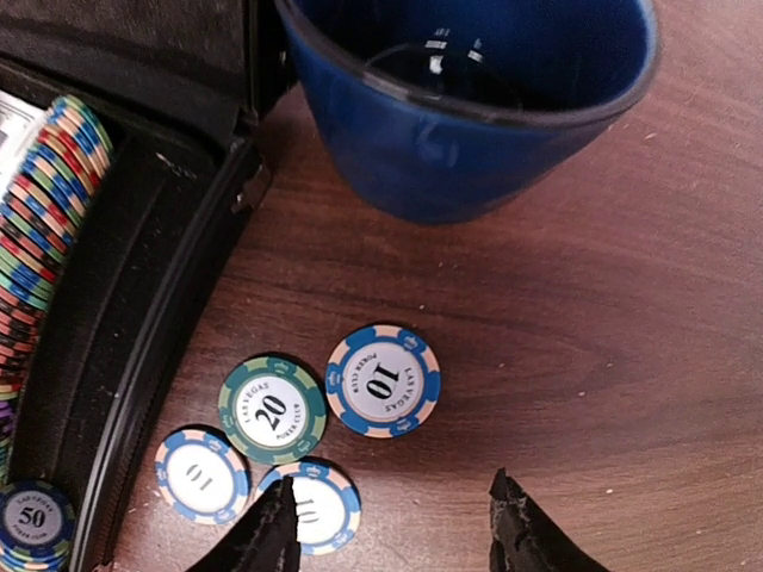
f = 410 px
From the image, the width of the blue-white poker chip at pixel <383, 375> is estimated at 4.0 cm.
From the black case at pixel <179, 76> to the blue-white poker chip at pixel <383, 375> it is 12.4 cm.
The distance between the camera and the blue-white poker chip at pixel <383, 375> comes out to 13.7 cm.
